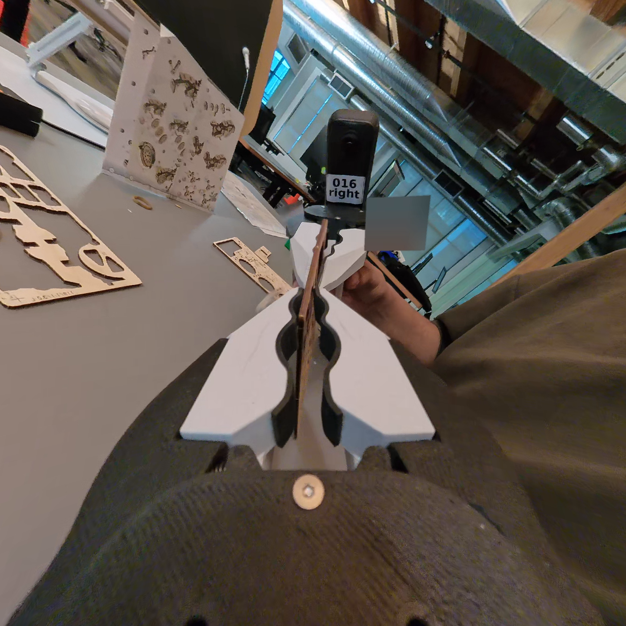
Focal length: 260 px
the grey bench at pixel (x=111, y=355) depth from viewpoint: 170mm
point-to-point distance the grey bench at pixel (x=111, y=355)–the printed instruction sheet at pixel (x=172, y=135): 313mm
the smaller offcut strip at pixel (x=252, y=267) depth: 428mm
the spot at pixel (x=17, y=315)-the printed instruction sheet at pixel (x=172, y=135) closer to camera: The spot at pixel (x=17, y=315)
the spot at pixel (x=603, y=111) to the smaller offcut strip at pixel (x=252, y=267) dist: 2990mm
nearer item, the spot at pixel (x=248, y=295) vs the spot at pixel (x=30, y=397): The spot at pixel (x=30, y=397)
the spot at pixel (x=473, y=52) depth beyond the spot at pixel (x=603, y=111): 1409mm
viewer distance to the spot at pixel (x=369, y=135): 229mm
